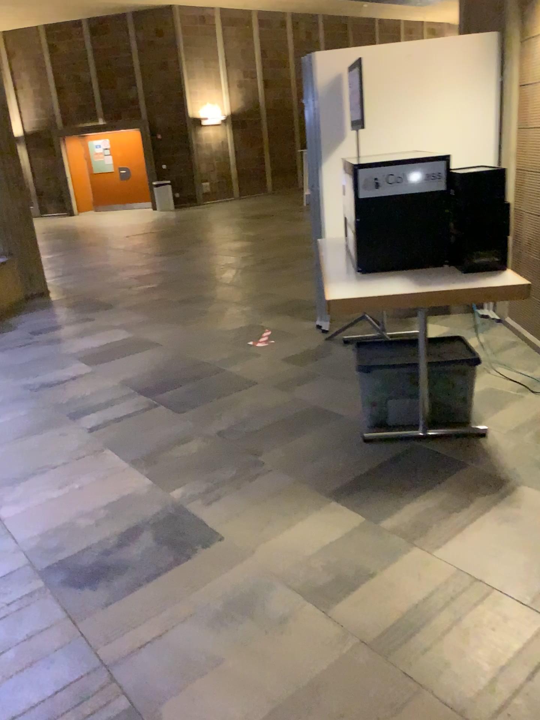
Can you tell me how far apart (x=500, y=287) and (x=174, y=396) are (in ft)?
6.36

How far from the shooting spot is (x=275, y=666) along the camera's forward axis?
168 centimetres

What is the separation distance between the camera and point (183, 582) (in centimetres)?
203

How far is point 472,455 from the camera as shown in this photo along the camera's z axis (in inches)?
105

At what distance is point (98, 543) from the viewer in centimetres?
228

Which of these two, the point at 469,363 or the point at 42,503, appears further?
the point at 469,363

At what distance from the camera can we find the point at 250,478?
265 centimetres

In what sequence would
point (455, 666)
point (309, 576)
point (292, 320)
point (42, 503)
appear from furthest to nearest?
point (292, 320)
point (42, 503)
point (309, 576)
point (455, 666)

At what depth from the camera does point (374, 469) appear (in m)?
2.62

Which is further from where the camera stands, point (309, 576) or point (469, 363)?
point (469, 363)

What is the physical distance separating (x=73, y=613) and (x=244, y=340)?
2.73 m

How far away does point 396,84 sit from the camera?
409 centimetres

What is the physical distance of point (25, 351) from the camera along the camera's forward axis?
15.3ft

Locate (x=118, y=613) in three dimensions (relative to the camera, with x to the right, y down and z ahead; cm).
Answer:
(-48, 84, 192)

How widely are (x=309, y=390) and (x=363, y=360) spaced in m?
0.54

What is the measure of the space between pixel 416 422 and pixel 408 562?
0.96 metres

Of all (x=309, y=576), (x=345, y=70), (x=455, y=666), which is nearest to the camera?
(x=455, y=666)

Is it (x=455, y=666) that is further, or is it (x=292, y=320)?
(x=292, y=320)

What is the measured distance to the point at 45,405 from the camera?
143 inches

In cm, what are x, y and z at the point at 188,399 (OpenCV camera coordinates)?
(-47, 28, 352)

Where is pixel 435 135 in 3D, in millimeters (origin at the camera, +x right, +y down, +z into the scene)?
(1169, -1518, 4176)

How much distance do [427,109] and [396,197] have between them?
1.65m

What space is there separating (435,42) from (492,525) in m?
3.29
